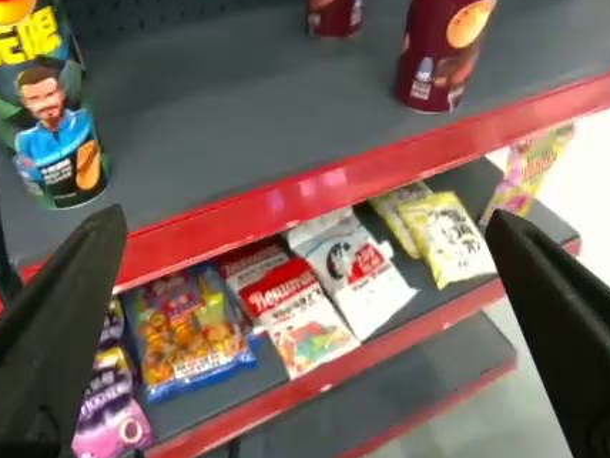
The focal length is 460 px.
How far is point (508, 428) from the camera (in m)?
1.183
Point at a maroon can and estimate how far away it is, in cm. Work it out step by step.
Position in the image: (451, 9)
Edge pixels: (404, 35), (479, 49)
Span in the image = √((479 − 404)² + (49 − 35)²) = 76 px
Physical span ≈ 6.4 cm
Depth = focal length × physical span / span in the image = 460 × 6.4 / 76 = 38.7 cm
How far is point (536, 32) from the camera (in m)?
0.531
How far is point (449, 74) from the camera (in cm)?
40.1
